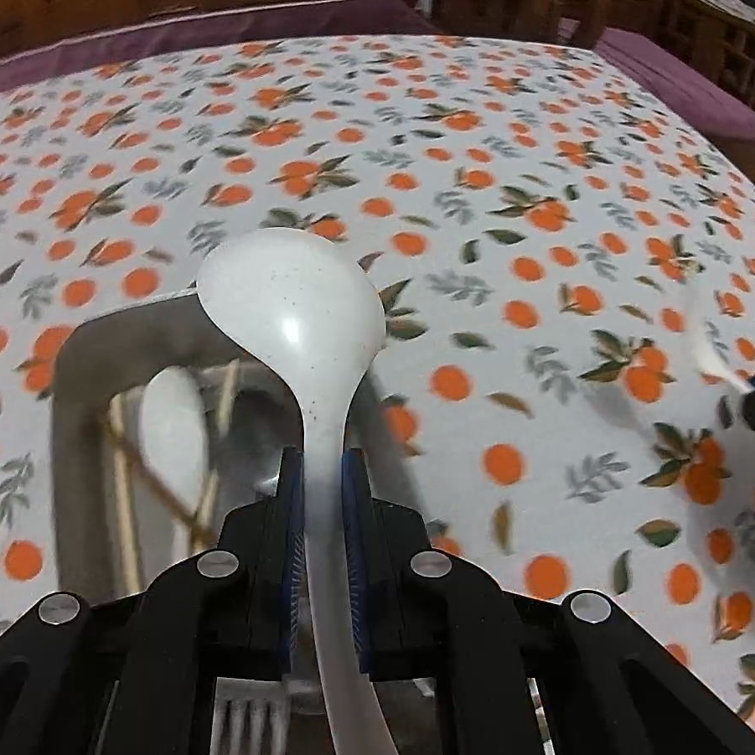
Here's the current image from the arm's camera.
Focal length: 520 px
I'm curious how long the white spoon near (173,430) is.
5.6 cm

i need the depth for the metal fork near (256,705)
15.4 cm

